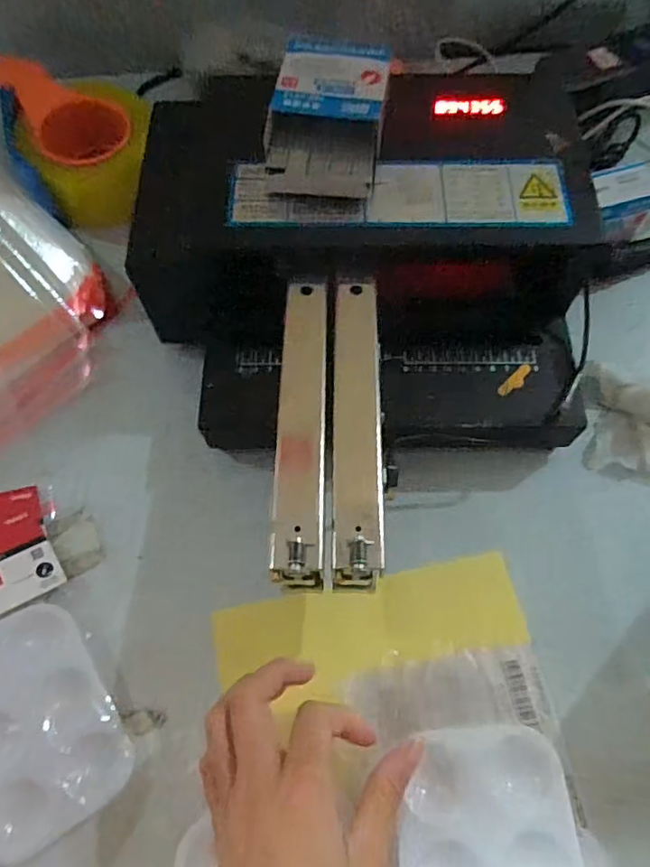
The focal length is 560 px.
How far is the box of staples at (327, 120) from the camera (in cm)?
36.1
